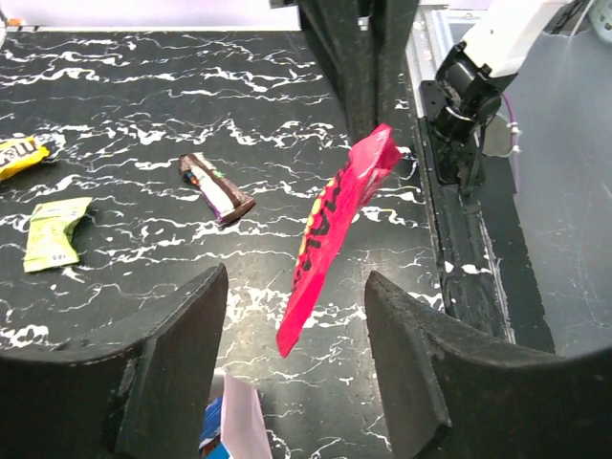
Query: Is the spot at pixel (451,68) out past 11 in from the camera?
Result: Yep
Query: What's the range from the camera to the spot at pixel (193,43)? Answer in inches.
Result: About 26.1 in from the camera.
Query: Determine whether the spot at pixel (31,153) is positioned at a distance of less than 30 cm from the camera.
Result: Nope
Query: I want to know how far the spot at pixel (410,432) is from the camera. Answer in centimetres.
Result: Its depth is about 8.6 cm.
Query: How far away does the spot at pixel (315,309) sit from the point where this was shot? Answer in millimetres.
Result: 477 mm, roughly.
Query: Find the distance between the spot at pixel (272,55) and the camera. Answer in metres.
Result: I'd estimate 0.654 m.
